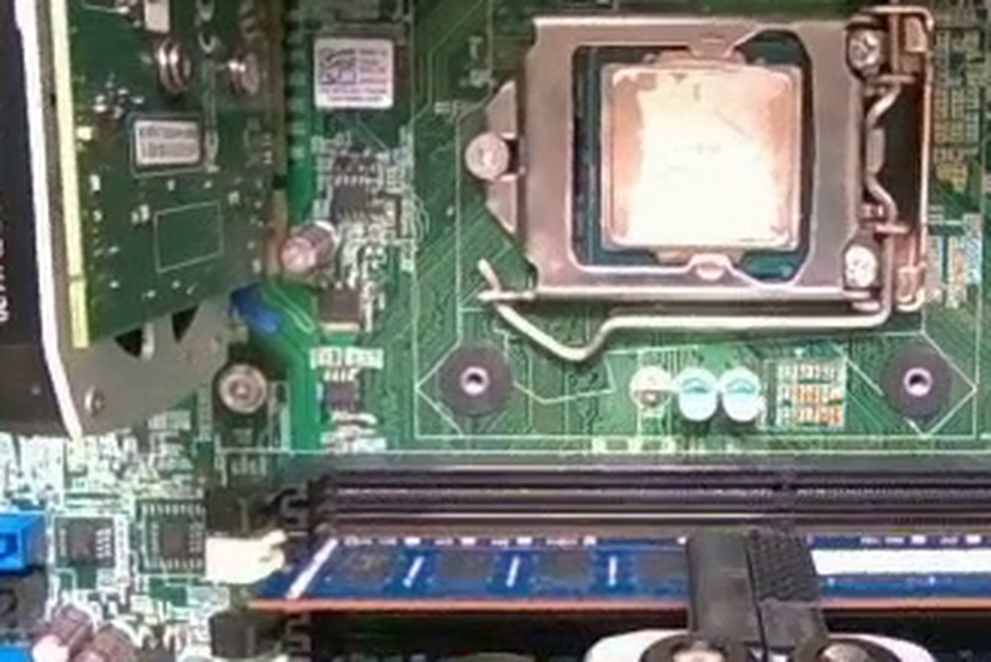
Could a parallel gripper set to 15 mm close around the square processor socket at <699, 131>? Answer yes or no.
no
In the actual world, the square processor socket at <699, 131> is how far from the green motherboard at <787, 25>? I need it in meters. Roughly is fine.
0.02 m
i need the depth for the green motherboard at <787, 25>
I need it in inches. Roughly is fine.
8 in
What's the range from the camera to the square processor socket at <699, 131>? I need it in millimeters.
194 mm
